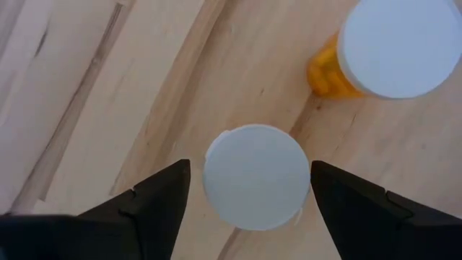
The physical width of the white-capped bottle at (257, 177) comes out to 4.7 cm.
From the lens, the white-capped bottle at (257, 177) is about 10.2 cm away.
